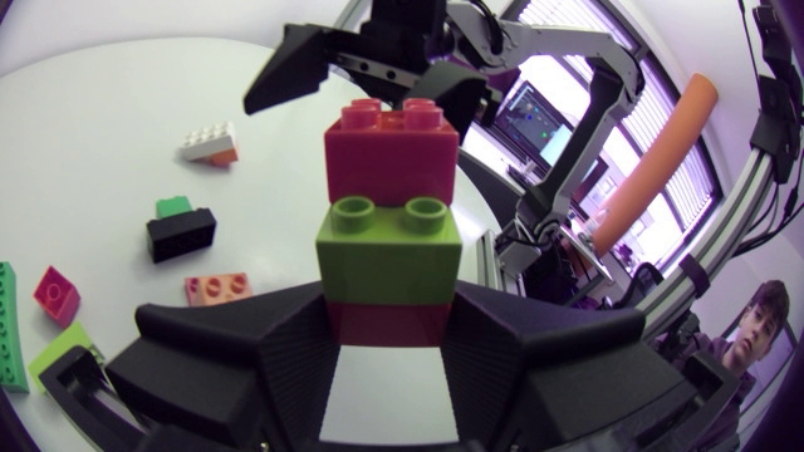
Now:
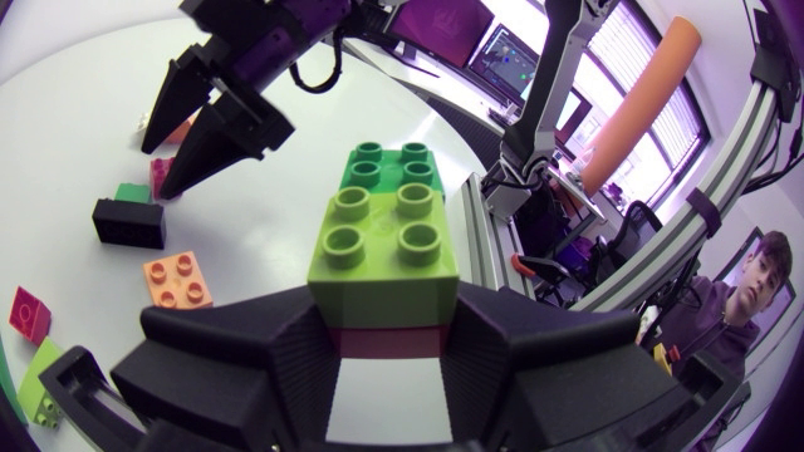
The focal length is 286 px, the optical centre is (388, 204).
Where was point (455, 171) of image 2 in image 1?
[472, 226]
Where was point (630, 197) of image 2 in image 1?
[639, 259]
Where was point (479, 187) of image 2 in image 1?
[493, 244]
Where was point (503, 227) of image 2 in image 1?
[511, 284]
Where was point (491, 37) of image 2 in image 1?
[517, 93]
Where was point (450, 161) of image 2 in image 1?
[468, 216]
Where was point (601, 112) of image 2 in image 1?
[618, 172]
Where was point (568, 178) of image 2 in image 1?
[579, 239]
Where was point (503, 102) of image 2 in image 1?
[522, 159]
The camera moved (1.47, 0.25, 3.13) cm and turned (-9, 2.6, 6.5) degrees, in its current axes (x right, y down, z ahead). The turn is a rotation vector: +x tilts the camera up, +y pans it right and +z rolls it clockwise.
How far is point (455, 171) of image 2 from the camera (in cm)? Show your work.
Same point in image 1: (472, 226)
Lens distortion: small
Without the rotation = (472, 226) rotated by (9, -2.6, -6.5) degrees = (458, 172)
Parallax in x = 458 - 455 = 3 px, too small to triangulate
Depth by eye: about 58.3 cm
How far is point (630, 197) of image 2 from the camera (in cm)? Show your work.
Same point in image 1: (639, 259)
Lens distortion: too large to triangulate
Depth by eye: about 268.8 cm
